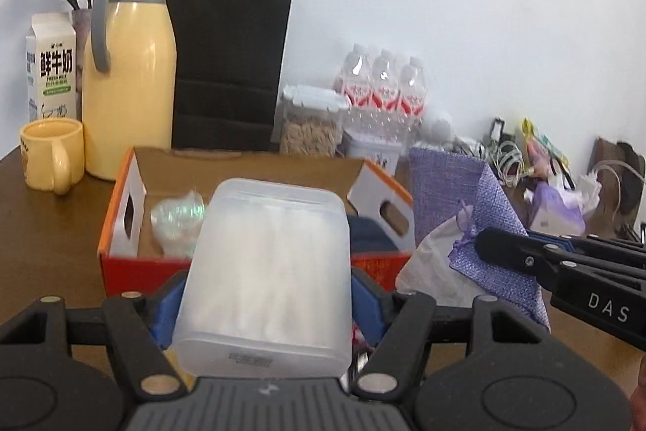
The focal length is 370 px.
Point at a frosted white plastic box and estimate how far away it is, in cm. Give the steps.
Position in the image: (268, 251)
Opposite edges: (187, 276), (350, 281)
Size in pixels = sqrt((350 - 187)^2 + (281 - 276)^2) = 163 px
True size: about 5.7 cm
Distance = focal length * true size / size in pixels = 370 * 5.7 / 163 = 12.9 cm
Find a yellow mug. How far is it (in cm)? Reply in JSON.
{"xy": [52, 161], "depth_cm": 42.1}
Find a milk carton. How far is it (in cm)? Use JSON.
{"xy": [52, 71], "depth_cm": 49.6}
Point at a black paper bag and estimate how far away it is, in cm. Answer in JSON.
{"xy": [228, 56], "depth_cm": 58.4}
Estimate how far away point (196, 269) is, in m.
0.126
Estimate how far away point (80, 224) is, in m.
0.392
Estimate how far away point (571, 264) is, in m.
0.130
